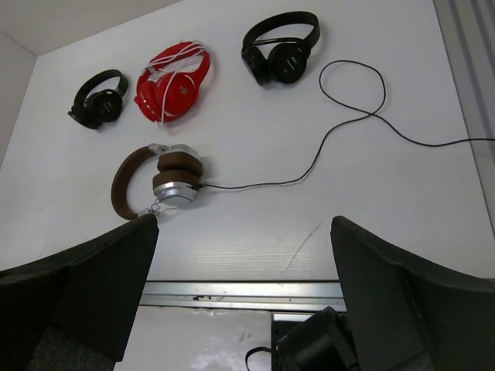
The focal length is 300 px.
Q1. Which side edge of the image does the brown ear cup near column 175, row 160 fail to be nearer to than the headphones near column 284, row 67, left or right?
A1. right

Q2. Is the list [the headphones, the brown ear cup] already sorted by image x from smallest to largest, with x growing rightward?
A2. no

